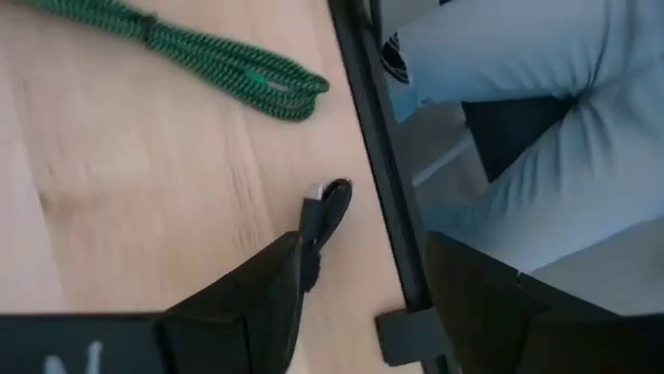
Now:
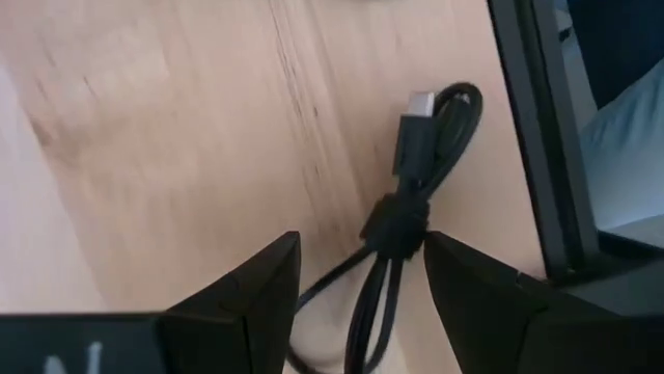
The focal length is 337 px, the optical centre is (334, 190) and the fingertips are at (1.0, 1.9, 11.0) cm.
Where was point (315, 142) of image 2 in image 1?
[249, 215]
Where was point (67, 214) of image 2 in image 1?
[54, 262]
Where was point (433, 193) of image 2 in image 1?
[322, 247]
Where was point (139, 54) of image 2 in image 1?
[129, 151]
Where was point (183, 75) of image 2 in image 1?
[159, 167]
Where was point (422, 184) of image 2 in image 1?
[316, 242]
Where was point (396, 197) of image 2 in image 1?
[301, 253]
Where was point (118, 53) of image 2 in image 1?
[114, 149]
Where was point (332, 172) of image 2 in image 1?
[259, 234]
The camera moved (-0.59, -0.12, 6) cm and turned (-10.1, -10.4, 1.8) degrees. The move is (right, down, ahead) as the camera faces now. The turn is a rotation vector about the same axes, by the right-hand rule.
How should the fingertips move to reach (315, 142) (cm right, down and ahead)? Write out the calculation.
Match in image 1: (249, 215)
Lens distortion: small
With the camera's turn undone = (249, 215) rotated by (10.1, 10.4, -1.8) degrees = (312, 157)
Disparity in y = 157 - 142 = 15 px
Pixels from centre = 157 - 190 = -33 px
Depth = (focal length × move down - pixels from centre × move ahead) / disparity = (337 × (-0.12) - (-33) × 6) / 15 = (-40.44 - (-198)) / 15 = 157.56 / 15 = 10.5 cm
Right of the camera = (x - centre x) × depth / focal length = (315 - 334) × 10.5 / 337 = -0.6 cm
Down from the camera = (y - centre y) × depth / focal length = (142 - 190) × 10.5 / 337 = -1.5 cm
From the fingertips = (right, down, depth) - fingertips = (-0.6, -1.5, 10.5) - (1.0, 1.9, 11.0) = (-1.6, -3.4, -0.5) cm
Would the fingertips close on that exact spot? no
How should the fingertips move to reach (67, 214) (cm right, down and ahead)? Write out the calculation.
Match in image 1: (54, 262)
Lens distortion: small
With the camera's turn undone = (54, 262) rotated by (10.1, 10.4, -1.8) degrees = (150, 203)
Disparity in x = 150 - 67 = 83 px
Pixels from centre = 150 - 334 = -184 px
Depth = (focal length × move right - pixels from centre × move ahead) / disparity = (337 × (-0.59) - (-184) × 6) / 83 = (-198.83 - (-1104)) / 83 = 905.17 / 83 = 10.9 cm
Right of the camera ≈ -8.8 cm
Down from the camera ≈ 0.8 cm
From the fingertips = (right, down, depth) - fingertips = (-8.8, 0.8, 10.9) - (1.0, 1.9, 11.0) = (-9.8, -1.1, -0.1) cm
Would the fingertips close on that exact spot? no
